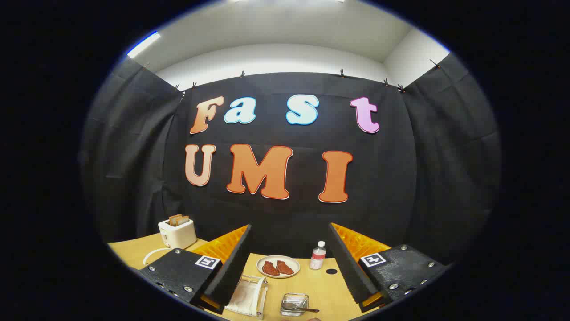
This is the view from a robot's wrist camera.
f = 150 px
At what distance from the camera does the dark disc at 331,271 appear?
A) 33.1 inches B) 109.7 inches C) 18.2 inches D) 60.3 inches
C) 18.2 inches
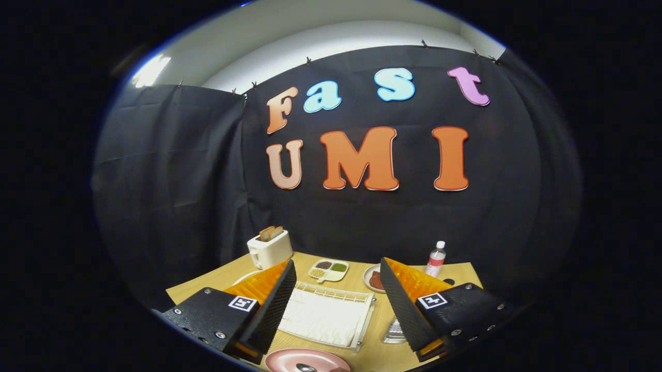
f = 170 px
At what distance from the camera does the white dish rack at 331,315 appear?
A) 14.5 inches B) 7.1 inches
A) 14.5 inches
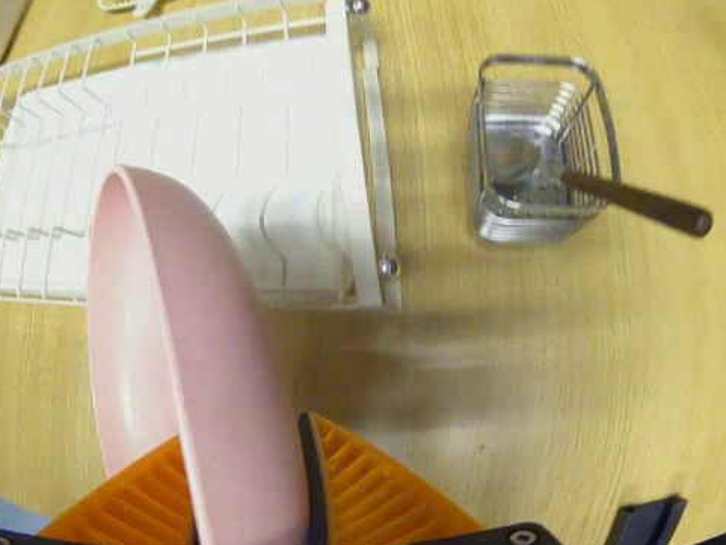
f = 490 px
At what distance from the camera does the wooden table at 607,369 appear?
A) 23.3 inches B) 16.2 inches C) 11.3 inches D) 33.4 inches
C) 11.3 inches
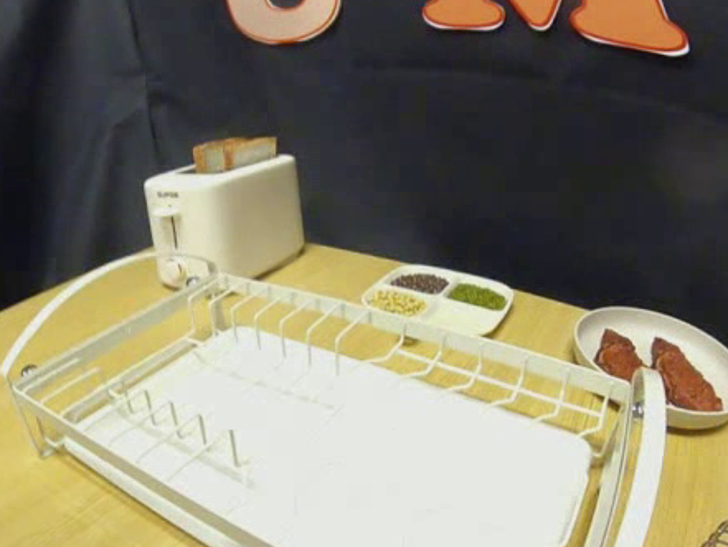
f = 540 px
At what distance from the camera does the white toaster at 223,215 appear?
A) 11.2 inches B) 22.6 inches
B) 22.6 inches
